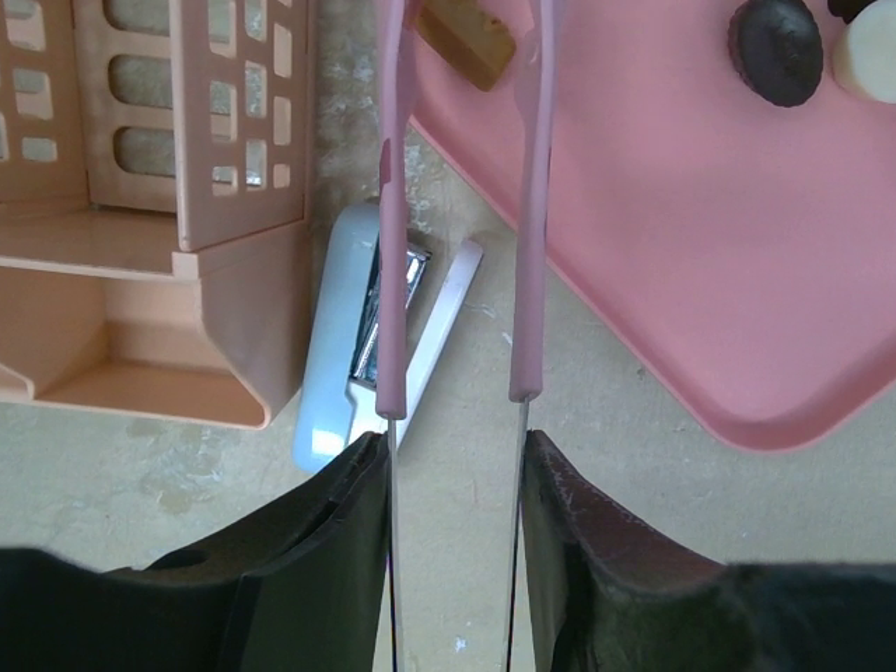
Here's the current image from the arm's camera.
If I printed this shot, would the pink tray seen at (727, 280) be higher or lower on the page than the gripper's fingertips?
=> Higher.
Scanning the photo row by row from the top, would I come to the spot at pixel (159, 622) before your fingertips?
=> No.
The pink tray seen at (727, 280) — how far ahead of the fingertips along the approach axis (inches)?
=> 3.4 in.
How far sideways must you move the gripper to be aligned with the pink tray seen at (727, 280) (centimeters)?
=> Right: 9.7 cm.
